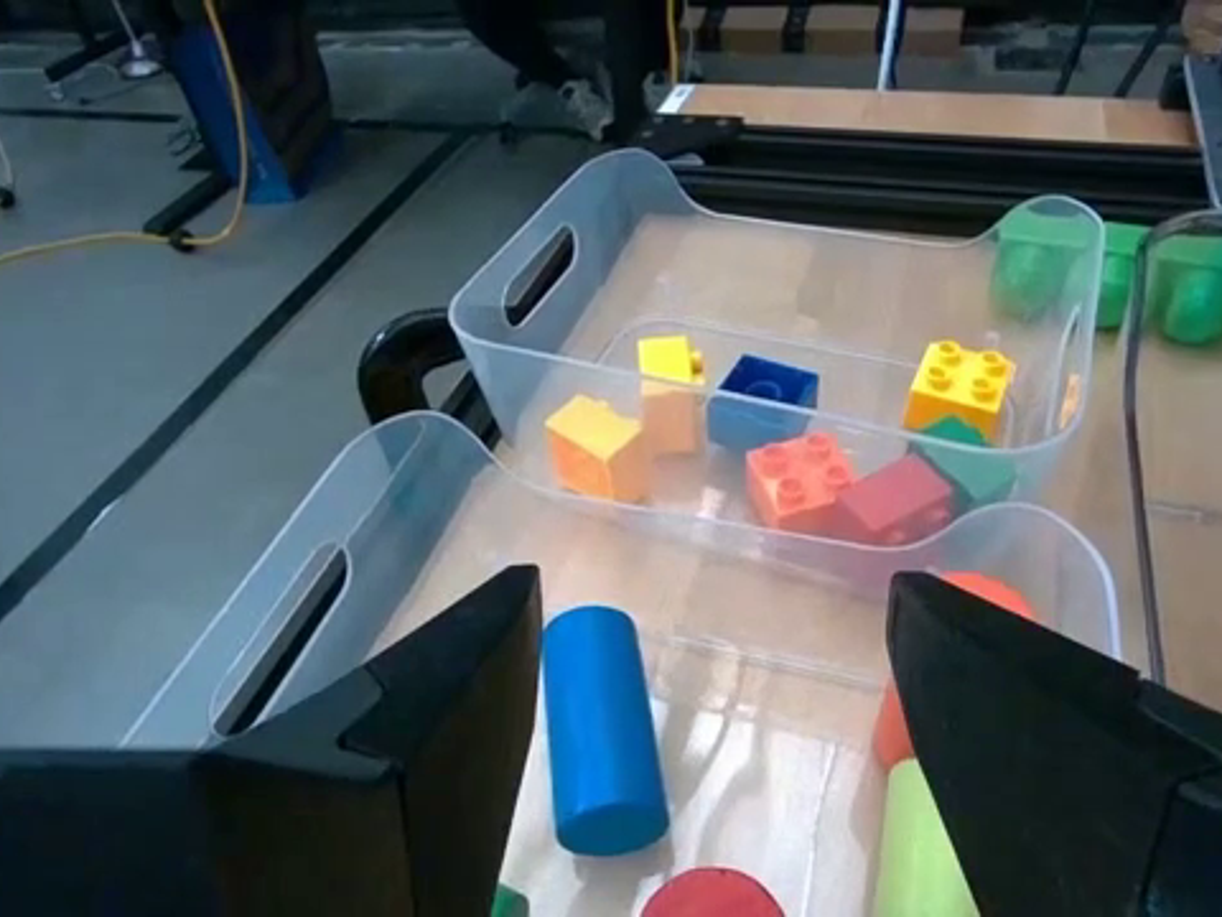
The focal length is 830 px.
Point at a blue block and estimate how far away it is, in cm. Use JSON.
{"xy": [747, 424], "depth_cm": 25.2}
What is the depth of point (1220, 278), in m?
0.332
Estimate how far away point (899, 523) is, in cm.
26.1
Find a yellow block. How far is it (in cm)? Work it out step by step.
Pixel: (961, 383)
Opposite edges: (914, 381), (1001, 400)
Size in the image = √((1001 - 914)² + (400 - 381)²) = 89 px
True size ≈ 3.1 cm
Depth = focal length × true size / size in the image = 830 × 3.1 / 89 = 28.9 cm
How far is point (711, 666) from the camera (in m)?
0.265
